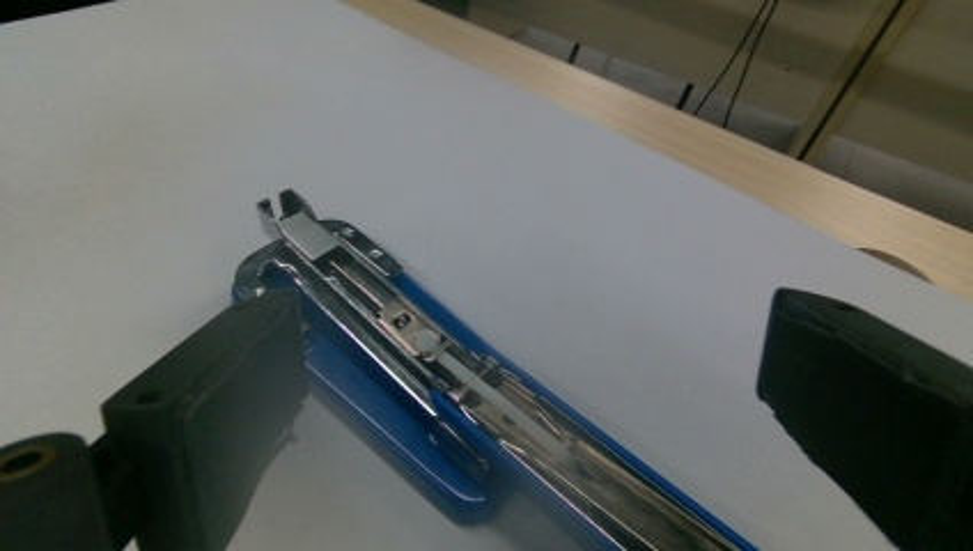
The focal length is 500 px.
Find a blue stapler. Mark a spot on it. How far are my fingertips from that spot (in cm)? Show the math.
Where the fingertips would meet: pixel (525, 303), depth ≈ 11.2 cm
Blue stapler: pixel (471, 428), depth ≈ 14.1 cm
Forward = object depth − fingertip depth = 14.1 − 11.2 = 2.9 cm
Right of the fingertips ≈ -1.3 cm
Down from the fingertips ≈ 3.7 cm
Distance = √(forward² + right² + down²) = √(2.9² + (-1.3)² + 3.7²) = 4.9 cm
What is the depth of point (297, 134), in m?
0.282
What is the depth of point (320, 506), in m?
0.150
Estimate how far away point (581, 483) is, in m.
0.128
